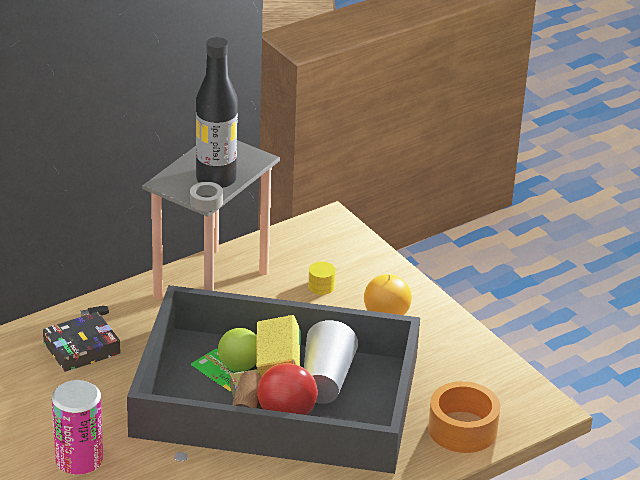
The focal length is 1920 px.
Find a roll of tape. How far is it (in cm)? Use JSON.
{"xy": [206, 201], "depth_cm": 277.3}
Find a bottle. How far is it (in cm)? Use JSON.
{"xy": [216, 119], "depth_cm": 276.1}
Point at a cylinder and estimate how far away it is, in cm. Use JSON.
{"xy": [321, 278], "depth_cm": 296.4}
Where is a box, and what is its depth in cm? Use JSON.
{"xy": [81, 341], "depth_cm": 282.4}
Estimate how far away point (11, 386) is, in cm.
278.0
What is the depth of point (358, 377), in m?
2.821
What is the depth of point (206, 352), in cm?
285.4
